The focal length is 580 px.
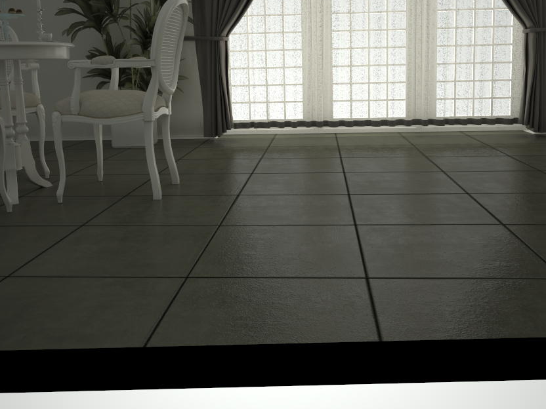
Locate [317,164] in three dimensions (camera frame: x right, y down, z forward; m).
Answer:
(0.30, -0.27, 3.96)

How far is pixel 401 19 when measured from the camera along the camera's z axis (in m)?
5.11

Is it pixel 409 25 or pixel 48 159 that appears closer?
pixel 48 159

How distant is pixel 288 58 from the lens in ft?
17.3

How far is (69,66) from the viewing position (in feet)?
9.35

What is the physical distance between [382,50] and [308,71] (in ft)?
2.31

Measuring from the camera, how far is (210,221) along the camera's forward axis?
262 centimetres

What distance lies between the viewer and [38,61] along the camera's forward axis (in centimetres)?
549

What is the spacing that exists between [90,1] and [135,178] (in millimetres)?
1788

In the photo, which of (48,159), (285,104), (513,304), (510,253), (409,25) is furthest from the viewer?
(285,104)

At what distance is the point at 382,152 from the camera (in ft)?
14.5

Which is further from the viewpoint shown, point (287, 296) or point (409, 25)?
point (409, 25)

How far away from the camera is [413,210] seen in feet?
8.87

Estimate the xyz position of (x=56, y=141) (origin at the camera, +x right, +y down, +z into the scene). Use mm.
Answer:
(-1104, -319, 2952)

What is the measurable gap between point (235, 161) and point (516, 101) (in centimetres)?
278

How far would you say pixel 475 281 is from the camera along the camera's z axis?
1847 millimetres

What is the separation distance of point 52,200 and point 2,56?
78cm

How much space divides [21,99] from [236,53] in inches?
95.6

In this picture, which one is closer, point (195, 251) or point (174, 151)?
point (195, 251)

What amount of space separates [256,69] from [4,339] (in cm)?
411

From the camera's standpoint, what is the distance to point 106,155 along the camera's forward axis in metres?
4.64

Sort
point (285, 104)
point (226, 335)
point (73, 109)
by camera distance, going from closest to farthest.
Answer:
point (226, 335) → point (73, 109) → point (285, 104)

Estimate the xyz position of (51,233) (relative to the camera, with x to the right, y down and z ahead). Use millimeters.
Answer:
(-940, 119, 2499)
